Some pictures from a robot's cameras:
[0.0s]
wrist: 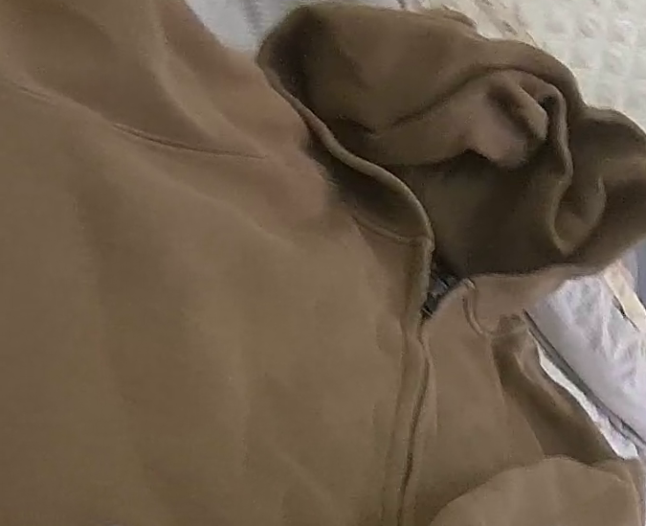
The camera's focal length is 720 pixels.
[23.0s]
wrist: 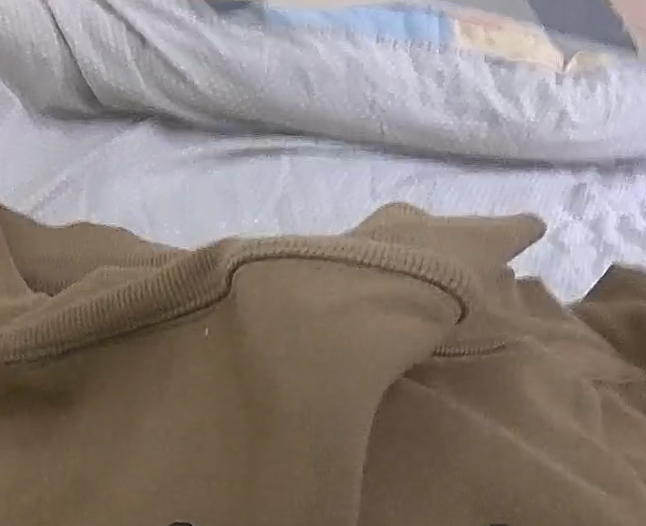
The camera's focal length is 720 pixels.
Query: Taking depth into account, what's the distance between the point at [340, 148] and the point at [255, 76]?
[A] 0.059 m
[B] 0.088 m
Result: [B] 0.088 m
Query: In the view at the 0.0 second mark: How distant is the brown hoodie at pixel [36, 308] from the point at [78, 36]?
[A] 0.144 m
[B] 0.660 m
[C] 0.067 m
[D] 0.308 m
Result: [A] 0.144 m
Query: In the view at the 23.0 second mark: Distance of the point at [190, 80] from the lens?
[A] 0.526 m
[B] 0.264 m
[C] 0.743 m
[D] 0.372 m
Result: [A] 0.526 m
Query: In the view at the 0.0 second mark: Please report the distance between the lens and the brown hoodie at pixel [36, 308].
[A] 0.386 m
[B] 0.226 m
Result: [B] 0.226 m
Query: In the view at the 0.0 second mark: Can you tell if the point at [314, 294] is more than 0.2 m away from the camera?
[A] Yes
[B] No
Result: [A] Yes
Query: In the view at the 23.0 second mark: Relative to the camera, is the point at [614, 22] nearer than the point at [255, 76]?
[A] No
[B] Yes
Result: [A] No
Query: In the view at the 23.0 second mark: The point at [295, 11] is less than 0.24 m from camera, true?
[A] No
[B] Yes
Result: [A] No
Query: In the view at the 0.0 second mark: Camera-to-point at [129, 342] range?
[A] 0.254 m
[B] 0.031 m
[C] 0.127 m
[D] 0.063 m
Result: [A] 0.254 m
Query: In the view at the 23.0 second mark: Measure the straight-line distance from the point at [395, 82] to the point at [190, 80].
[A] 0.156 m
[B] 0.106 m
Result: [A] 0.156 m
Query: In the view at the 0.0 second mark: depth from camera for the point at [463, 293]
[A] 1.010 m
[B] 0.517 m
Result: [B] 0.517 m
